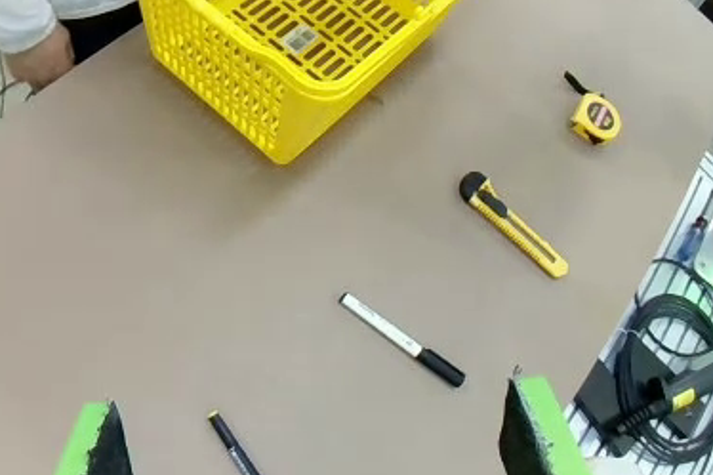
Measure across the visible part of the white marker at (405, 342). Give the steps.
Physical size ~ 13.7 cm
Edges: (341, 298), (462, 382)
Apparent size = sqrt((462 - 341)**2 + (382 - 298)**2) = 147 px
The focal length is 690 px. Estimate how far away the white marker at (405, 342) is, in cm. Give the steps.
Depth = focal length * physical size / apparent size = 690 * 13.7 / 147 = 64.3 cm
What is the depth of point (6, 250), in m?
0.597
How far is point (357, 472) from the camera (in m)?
0.559
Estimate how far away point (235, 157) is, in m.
0.674
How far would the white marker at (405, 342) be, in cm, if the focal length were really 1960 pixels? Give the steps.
Depth = focal length * physical size / apparent size = 1960 * 13.7 / 147 = 182.7 cm
